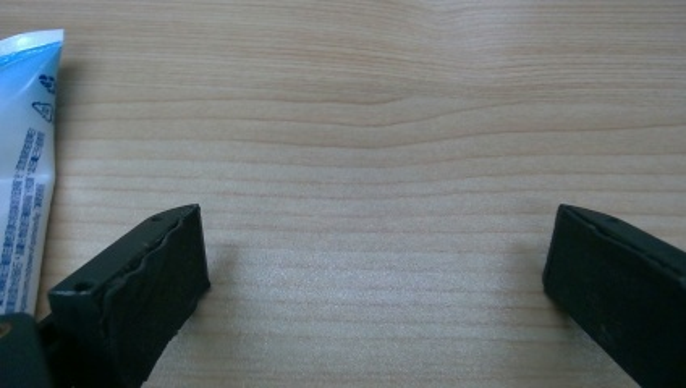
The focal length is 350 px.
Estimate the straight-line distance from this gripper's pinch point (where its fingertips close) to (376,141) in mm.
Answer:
25

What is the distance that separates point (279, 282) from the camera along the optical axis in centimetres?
9.7

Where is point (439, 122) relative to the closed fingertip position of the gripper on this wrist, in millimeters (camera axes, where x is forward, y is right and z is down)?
(10, 25, -31)

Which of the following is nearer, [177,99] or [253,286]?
[253,286]

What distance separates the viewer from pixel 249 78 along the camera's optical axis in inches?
5.17

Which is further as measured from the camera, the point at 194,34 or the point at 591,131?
the point at 194,34

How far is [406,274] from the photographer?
0.322 feet

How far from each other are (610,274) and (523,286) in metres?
0.031

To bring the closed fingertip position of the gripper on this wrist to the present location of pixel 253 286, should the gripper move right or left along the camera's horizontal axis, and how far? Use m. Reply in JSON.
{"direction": "left", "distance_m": 0.033}

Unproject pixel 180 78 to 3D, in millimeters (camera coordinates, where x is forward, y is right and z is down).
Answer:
(131, -61, -43)

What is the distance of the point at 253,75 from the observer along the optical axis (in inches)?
5.19

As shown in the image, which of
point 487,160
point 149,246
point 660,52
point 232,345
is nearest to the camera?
point 149,246

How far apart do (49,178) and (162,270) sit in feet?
0.237

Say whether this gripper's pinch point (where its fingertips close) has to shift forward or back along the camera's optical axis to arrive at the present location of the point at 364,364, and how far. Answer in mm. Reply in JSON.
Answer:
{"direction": "back", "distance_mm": 25}

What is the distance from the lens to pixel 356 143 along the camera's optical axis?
0.118 m

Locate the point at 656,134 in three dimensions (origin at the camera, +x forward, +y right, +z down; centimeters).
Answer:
(12.0, 10.8, -2.0)

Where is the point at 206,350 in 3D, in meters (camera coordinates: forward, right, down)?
(0.089, -0.035, 0.040)

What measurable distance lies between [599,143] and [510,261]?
2.24 inches

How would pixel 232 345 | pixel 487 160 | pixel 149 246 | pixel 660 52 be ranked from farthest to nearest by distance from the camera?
pixel 660 52 > pixel 487 160 > pixel 232 345 > pixel 149 246

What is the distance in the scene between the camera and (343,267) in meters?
0.099

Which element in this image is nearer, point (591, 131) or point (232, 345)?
point (232, 345)

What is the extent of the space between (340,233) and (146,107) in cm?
8.4

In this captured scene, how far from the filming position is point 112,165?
0.114 m

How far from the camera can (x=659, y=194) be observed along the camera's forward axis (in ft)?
0.361

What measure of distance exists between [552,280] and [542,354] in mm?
19

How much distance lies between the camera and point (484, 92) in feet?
0.421

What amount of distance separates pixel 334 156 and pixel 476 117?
0.172 ft
